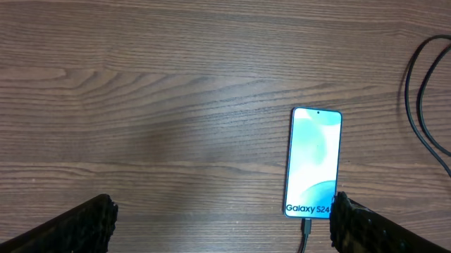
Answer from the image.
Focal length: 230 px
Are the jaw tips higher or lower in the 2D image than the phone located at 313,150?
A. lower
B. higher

A

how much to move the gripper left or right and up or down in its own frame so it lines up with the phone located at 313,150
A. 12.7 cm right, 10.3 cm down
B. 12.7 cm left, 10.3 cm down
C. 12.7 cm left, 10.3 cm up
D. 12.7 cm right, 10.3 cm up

A

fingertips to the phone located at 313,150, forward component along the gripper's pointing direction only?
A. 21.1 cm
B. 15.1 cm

A

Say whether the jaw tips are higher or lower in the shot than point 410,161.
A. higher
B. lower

B

